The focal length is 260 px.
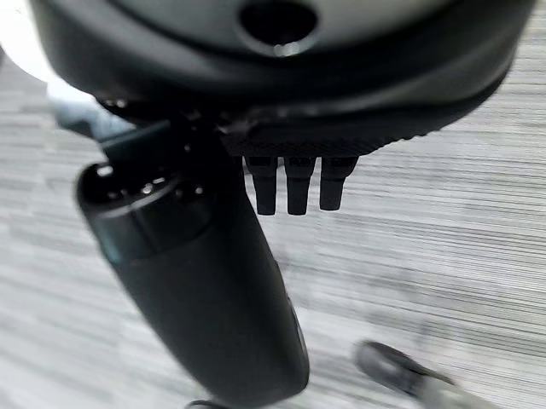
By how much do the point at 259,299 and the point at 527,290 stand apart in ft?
2.221

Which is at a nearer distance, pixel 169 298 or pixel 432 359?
pixel 169 298

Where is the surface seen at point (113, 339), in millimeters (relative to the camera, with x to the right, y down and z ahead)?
(-478, 382, 779)

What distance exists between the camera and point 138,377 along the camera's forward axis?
72.9cm

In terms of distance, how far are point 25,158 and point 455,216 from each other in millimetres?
1503

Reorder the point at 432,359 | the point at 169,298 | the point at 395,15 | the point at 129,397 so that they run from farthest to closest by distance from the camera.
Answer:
the point at 129,397, the point at 432,359, the point at 169,298, the point at 395,15

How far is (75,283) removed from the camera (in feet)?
2.799

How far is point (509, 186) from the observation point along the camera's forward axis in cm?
52.7

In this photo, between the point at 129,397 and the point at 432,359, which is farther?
the point at 129,397

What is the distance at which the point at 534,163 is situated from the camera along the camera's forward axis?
20.36 inches

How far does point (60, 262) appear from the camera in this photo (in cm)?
89.0

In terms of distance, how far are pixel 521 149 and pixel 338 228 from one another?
0.402 meters

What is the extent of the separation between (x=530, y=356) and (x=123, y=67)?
766mm

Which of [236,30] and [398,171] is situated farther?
[398,171]

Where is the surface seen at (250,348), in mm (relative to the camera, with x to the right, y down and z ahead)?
(-7, 46, 87)

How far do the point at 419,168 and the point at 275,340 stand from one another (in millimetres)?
595

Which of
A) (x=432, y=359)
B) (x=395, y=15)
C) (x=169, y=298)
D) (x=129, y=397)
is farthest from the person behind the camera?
(x=129, y=397)

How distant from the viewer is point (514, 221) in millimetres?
521

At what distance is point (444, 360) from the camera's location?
53.0cm

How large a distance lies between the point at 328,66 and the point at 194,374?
0.336ft

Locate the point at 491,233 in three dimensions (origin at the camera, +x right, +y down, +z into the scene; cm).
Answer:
(45.2, 4.2, 53.0)

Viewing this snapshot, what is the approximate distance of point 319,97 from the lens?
0.167 feet

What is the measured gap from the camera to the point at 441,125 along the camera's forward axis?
2.37 inches
